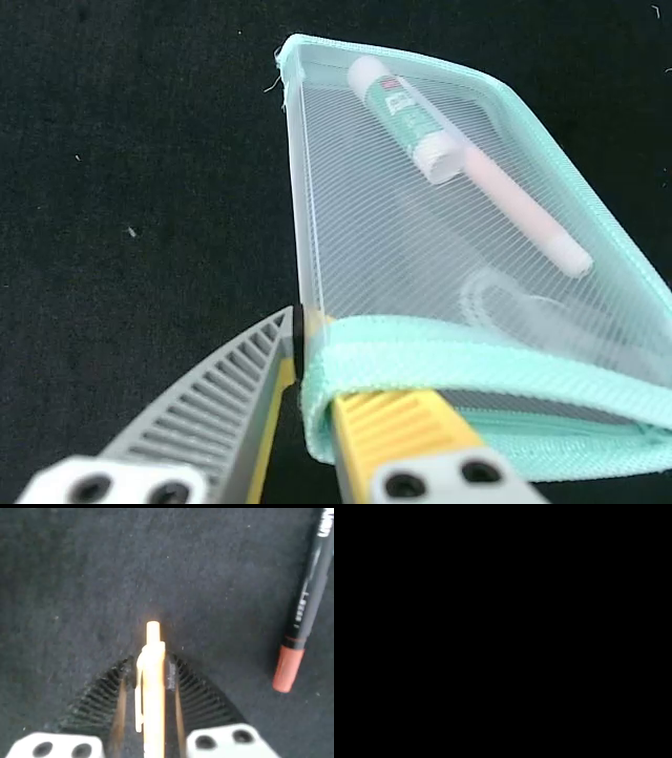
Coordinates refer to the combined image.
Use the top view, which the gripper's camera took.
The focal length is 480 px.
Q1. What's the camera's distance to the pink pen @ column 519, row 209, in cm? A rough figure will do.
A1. about 20 cm

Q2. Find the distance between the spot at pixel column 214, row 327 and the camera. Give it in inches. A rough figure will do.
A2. about 10 in

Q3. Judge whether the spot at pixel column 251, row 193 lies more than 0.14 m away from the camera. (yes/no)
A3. yes

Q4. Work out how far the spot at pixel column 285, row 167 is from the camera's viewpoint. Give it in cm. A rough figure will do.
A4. about 26 cm

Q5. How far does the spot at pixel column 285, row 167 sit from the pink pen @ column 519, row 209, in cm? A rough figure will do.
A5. about 12 cm

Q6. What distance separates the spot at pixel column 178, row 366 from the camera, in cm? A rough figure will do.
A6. about 25 cm

